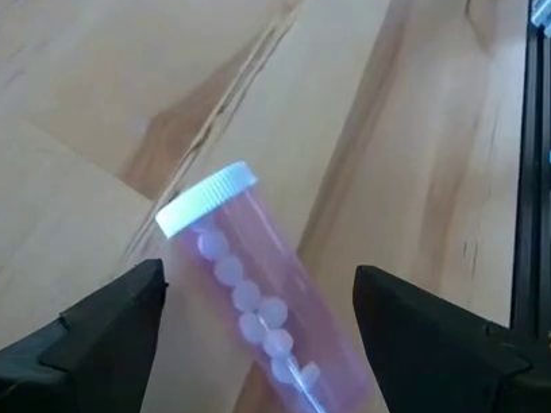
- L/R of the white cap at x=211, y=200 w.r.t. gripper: left
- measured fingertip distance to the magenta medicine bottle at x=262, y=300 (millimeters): 4
